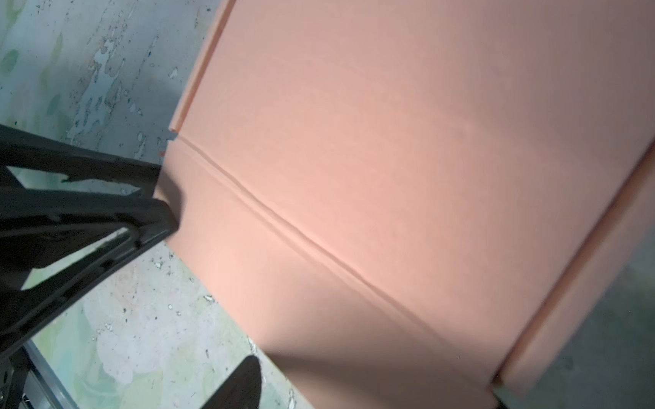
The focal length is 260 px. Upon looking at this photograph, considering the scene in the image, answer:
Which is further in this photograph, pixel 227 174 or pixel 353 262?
pixel 227 174

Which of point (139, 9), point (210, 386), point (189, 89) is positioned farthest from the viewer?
point (139, 9)

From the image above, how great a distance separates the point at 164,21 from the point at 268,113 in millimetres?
184

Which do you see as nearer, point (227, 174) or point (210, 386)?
point (227, 174)

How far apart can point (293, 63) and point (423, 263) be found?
70 mm

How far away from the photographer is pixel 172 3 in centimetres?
20.6

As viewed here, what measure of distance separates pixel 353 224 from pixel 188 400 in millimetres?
168

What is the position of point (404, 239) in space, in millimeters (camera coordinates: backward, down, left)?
(-65, 9, -20)

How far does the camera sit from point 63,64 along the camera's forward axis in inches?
10.76

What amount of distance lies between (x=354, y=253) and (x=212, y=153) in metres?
0.06

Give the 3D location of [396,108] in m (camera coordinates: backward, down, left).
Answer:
(-0.069, -0.024, -0.019)

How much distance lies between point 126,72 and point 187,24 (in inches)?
2.78

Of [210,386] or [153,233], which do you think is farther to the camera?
[210,386]

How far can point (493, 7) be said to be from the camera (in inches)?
2.38

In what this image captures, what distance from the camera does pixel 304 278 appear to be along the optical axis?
0.253ft

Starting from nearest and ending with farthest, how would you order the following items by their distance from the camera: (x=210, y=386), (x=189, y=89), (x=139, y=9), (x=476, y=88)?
(x=476, y=88)
(x=189, y=89)
(x=210, y=386)
(x=139, y=9)

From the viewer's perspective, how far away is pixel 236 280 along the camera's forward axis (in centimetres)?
8.8

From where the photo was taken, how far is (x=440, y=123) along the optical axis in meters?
0.06

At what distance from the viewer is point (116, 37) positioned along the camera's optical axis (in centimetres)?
23.6

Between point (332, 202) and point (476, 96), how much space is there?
0.04 meters

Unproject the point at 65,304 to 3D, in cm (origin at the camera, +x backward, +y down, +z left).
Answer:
(-9.7, 3.4, 9.3)

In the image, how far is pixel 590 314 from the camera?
0.08 meters

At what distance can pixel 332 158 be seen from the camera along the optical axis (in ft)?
0.25
